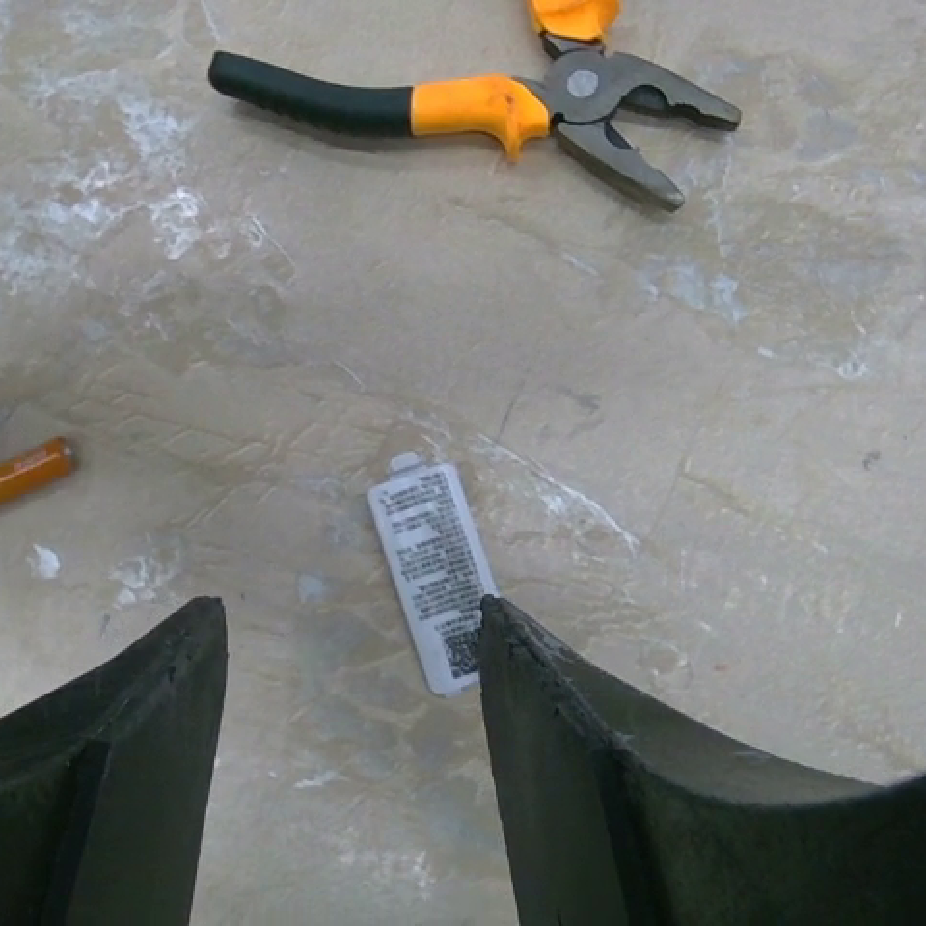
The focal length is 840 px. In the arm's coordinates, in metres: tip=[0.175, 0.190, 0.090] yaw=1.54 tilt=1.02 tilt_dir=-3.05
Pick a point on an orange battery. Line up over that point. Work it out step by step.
Orange battery: pixel (47, 463)
Where the gripper would land: (403, 627)
Offset right in the picture: about -0.099 m
Offset up in the picture: about 0.045 m
Picture right, in the arm's axes = (cos(yaw), sin(yaw)) = (cos(1.54), sin(1.54)) = (0.031, 1.000)
Picture up, in the arm's axes = (-sin(yaw), cos(yaw)) = (-1.000, 0.031)
Move = offset right * picture right + offset up * picture up = -0.099 * (0.031, 1.000) + 0.045 * (-1.000, 0.031) = (-0.048, -0.098) m
New position = tip + move = (0.175, 0.190) + (-0.048, -0.098) = (0.127, 0.092) m
Distance to move = sqrt((-0.048)^2 + (-0.098)^2) = 0.109 m
Lined up to begin with (within 0.02 m)? 0.109 >= 0.02, so no
